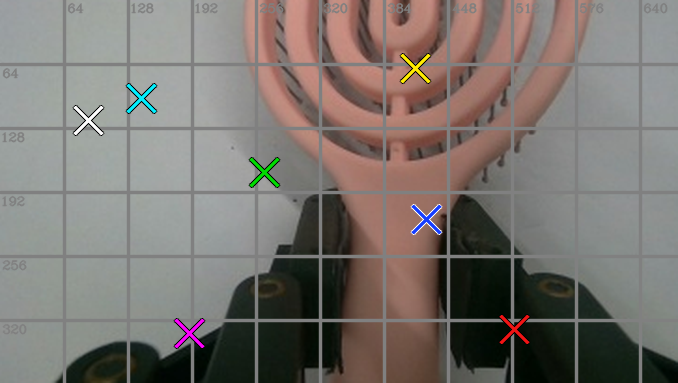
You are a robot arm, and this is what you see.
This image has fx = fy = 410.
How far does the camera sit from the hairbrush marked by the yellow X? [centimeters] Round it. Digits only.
8
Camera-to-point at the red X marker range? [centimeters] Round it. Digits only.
7
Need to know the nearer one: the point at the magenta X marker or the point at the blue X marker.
point at the blue X marker
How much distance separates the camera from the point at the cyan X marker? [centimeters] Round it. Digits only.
12
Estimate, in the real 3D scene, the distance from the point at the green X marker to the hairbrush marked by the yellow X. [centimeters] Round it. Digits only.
5
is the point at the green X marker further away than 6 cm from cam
yes
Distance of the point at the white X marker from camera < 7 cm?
no
